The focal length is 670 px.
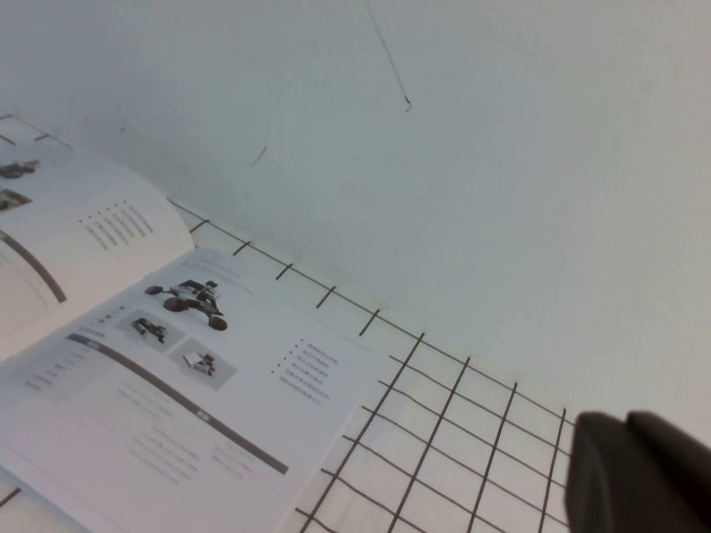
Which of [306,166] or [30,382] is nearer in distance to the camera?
[30,382]

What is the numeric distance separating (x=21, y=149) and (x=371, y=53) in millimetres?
341

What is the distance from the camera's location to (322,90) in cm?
59.1

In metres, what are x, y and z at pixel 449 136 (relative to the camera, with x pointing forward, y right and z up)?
(0.567, 0.080, 0.122)

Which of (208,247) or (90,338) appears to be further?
(208,247)

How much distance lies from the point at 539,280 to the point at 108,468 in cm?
38.1

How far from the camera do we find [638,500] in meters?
0.087

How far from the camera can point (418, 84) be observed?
556mm

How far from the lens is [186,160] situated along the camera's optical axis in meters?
0.679

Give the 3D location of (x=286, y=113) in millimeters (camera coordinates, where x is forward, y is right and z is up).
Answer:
(614, -61, 153)

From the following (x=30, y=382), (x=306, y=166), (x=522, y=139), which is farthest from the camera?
(x=306, y=166)

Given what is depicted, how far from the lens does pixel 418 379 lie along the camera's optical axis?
602mm

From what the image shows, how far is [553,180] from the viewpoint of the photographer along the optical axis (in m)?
0.551

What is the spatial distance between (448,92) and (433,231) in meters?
0.125

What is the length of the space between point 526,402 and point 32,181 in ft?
1.573

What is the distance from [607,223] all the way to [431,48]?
200 millimetres

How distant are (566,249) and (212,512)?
13.90 inches

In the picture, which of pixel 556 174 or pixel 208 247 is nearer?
pixel 556 174

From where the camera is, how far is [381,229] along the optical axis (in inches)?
24.90

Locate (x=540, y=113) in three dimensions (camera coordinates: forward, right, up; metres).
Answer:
(0.529, 0.146, 0.131)

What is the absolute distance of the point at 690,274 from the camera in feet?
1.788

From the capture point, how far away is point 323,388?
54.4 cm

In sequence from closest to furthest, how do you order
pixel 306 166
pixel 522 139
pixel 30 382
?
1. pixel 30 382
2. pixel 522 139
3. pixel 306 166
